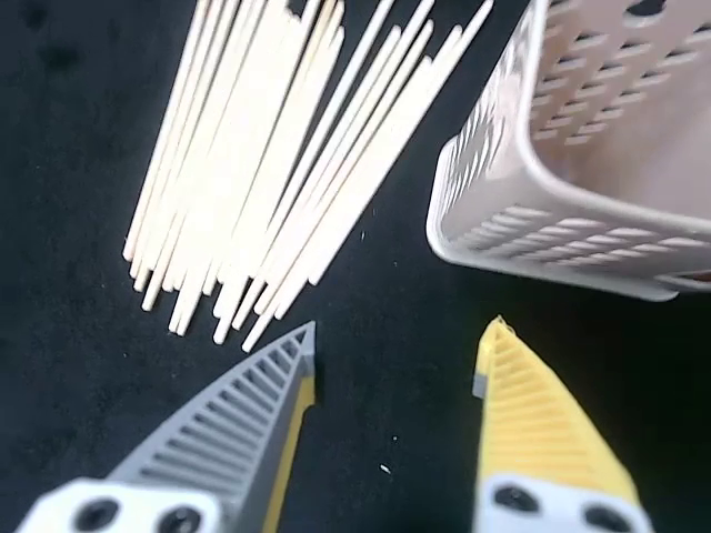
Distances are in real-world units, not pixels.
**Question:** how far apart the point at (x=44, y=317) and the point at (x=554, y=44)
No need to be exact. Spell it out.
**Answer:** Twenty-eight centimetres

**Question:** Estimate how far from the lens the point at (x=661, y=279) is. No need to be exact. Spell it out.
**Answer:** Twenty-three centimetres

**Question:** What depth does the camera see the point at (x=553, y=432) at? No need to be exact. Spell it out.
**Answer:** Nine centimetres

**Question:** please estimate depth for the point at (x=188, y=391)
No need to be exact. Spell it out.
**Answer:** Twenty-eight centimetres

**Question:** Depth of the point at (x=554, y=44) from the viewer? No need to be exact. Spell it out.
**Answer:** Eighteen centimetres

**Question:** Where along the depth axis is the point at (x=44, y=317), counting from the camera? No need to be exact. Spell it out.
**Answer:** Twenty-eight centimetres

